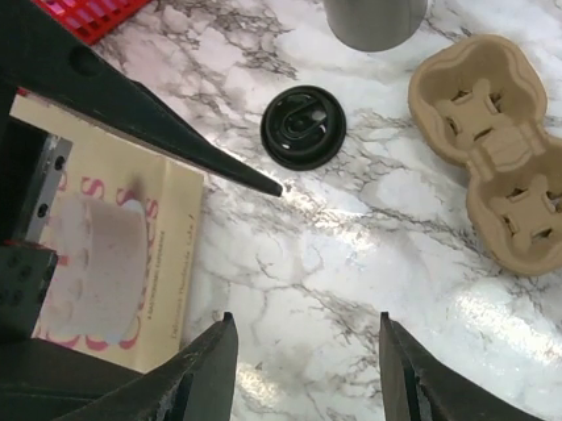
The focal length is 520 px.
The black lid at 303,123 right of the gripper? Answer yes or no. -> no
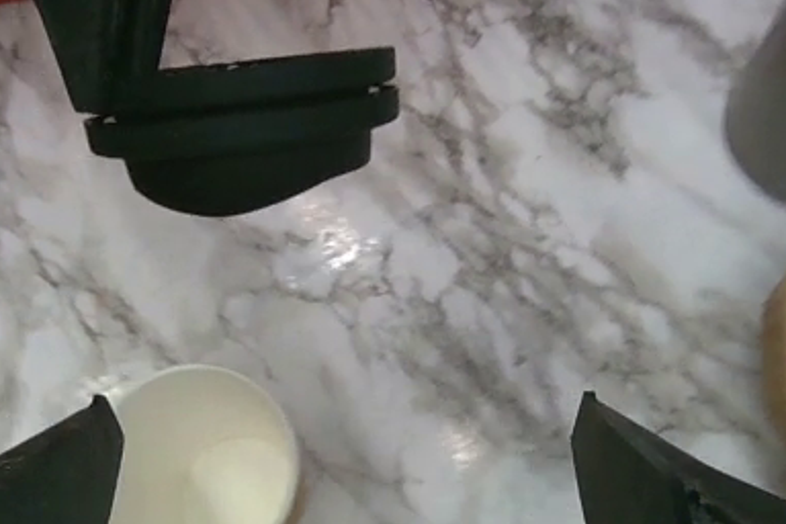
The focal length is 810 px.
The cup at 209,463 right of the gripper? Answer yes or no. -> no
